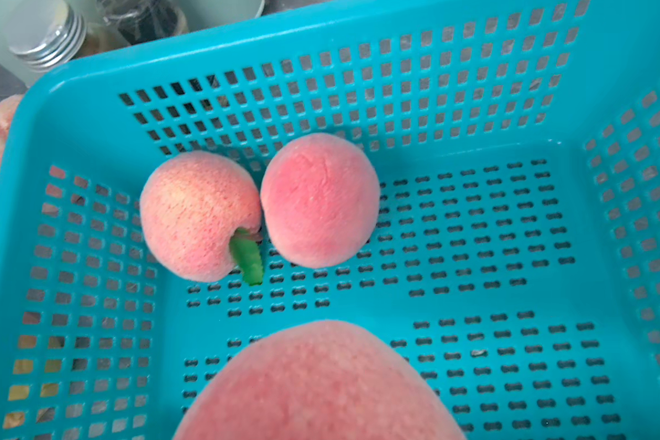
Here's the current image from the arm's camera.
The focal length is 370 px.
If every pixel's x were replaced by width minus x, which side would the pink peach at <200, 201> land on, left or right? Right.
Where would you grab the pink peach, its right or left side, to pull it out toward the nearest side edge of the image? Left.
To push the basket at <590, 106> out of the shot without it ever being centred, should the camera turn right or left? Left.
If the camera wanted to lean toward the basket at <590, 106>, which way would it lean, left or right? Right.
